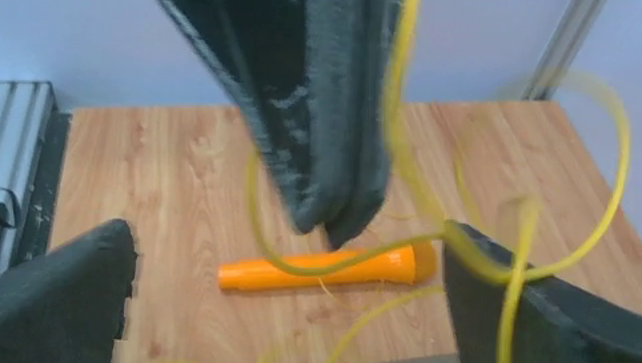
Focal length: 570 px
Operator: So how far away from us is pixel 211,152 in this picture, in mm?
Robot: approximately 726 mm
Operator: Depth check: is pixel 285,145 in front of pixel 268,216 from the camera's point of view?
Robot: yes
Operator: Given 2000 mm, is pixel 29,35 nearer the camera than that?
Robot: yes
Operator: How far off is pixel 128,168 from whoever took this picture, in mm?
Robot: approximately 695 mm
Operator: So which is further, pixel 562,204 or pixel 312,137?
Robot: pixel 562,204
